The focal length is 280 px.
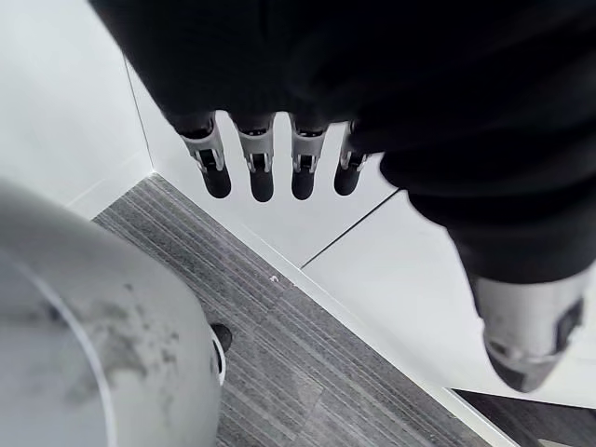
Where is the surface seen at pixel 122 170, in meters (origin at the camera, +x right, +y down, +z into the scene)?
(-0.386, -0.123, 0.592)

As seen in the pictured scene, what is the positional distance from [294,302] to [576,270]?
0.66 m

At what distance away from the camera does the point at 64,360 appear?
0.16 m

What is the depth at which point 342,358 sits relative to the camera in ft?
2.21

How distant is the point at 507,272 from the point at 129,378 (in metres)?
0.10

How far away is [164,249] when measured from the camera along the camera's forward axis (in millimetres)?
634

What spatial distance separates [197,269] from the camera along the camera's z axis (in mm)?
643

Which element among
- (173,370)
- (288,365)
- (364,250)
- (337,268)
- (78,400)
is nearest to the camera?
(173,370)

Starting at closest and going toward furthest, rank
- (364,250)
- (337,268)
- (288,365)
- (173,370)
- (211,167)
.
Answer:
(173,370), (211,167), (364,250), (337,268), (288,365)

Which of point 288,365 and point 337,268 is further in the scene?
point 288,365

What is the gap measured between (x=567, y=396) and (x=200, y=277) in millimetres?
664

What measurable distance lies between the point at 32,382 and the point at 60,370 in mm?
17

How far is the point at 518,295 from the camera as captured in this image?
0.06m

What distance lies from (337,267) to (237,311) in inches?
10.94

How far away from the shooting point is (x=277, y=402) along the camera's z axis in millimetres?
605

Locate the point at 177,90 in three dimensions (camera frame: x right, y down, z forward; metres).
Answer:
(-0.028, -0.030, 0.062)

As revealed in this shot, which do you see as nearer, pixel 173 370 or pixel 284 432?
pixel 173 370

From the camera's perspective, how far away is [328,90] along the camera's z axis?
51 millimetres

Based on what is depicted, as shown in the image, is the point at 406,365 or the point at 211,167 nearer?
the point at 211,167

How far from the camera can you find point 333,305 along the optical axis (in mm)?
664

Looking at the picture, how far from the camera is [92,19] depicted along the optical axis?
1.068ft

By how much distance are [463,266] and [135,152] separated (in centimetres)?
66.5

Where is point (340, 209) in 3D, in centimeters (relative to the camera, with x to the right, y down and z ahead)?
(4.6, -2.8, 37.4)
